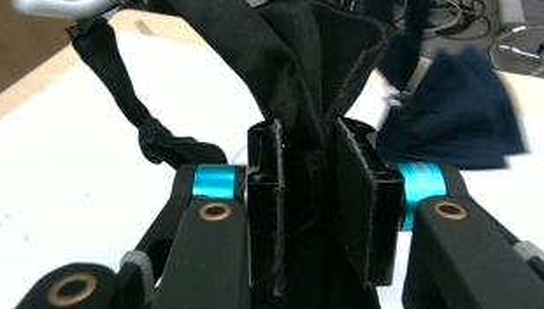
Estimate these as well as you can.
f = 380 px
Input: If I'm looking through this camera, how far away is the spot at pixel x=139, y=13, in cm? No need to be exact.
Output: ~54cm.
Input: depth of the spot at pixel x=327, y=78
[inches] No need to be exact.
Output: ~4in.
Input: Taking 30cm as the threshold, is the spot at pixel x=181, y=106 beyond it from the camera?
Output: Yes.
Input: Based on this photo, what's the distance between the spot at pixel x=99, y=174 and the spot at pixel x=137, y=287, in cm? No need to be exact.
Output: ~30cm.
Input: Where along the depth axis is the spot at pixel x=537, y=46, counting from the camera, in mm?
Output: ~1219mm.
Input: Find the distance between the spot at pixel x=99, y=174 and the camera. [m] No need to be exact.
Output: ~0.33m.
